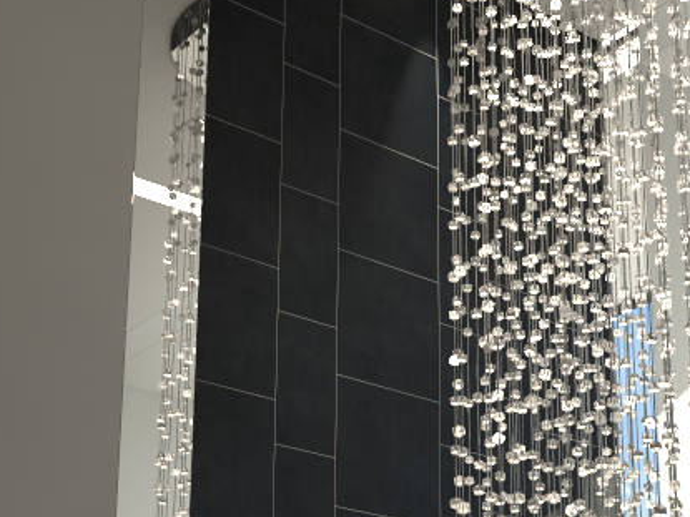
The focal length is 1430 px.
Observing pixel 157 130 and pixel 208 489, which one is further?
pixel 157 130

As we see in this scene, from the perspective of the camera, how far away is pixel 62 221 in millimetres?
5317

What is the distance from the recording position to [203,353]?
5.49 metres

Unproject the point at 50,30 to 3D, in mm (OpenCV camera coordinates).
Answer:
(-1083, -815, 5584)

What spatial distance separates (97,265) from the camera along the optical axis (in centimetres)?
534

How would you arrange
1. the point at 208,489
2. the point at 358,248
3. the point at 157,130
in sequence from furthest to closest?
the point at 358,248
the point at 157,130
the point at 208,489

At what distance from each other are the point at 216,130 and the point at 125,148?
45 centimetres

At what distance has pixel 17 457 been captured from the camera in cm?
487

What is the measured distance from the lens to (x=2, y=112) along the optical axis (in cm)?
533

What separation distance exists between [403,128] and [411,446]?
1472mm

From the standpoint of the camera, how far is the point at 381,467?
5.83 m

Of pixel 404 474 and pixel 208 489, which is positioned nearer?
pixel 208 489

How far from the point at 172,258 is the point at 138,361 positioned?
0.46 m

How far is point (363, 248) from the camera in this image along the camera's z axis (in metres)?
6.18

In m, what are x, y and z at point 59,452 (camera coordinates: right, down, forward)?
(-0.99, 0.68, 4.97)

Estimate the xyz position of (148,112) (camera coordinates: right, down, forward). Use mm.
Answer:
(-750, -540, 5731)

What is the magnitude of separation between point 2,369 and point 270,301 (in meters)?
1.21

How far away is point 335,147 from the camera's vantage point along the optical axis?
247 inches

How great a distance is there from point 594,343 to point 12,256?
2365 millimetres

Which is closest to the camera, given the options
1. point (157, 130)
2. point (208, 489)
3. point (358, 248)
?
point (208, 489)

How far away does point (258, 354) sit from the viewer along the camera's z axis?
5.65 m

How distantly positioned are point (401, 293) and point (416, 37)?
1.29 metres
